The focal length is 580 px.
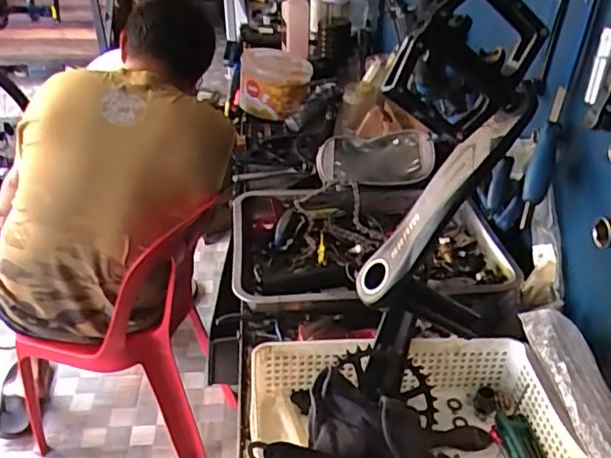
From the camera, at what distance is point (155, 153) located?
1.15 meters

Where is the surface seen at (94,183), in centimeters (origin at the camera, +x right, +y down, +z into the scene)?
(-42.0, -9.0, 115.1)

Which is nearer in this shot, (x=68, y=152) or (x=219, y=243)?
(x=68, y=152)

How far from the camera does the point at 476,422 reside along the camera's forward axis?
68.9 cm

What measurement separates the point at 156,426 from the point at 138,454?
8.9cm

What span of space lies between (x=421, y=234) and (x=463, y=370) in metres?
0.32

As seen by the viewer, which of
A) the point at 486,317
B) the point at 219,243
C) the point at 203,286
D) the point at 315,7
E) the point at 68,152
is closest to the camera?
the point at 486,317

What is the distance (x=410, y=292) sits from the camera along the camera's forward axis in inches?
20.10

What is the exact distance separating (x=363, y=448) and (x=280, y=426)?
13.6 cm

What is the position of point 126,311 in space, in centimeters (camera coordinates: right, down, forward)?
(-41.3, 19.1, 133.7)

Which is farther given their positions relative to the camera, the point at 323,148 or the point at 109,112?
the point at 109,112

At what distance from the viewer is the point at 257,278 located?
0.83m

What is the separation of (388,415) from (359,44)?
1437mm

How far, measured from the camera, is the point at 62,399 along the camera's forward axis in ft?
5.74

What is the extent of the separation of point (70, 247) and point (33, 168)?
181 millimetres

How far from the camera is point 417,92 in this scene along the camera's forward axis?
1.356 feet

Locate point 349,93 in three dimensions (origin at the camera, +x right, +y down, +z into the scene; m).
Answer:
(0.098, -0.300, 1.288)

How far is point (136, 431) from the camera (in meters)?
1.67

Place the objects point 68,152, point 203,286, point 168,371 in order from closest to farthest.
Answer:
point 68,152, point 168,371, point 203,286

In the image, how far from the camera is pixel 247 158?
122.3 centimetres

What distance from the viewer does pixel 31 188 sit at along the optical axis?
1204mm

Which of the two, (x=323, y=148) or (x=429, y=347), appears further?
(x=323, y=148)

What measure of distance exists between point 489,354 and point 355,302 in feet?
0.61
